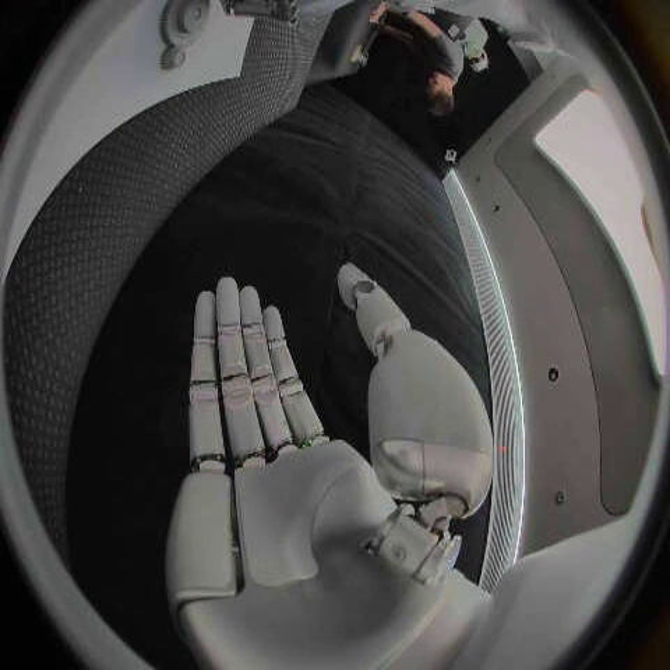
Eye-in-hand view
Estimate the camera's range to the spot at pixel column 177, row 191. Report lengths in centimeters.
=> about 18.6cm
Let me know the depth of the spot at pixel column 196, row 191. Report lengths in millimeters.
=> about 222mm
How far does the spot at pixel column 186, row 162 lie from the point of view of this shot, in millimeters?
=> about 172mm
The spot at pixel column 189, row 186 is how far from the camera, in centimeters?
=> about 20.6cm
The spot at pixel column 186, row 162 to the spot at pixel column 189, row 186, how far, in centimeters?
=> about 3.9cm
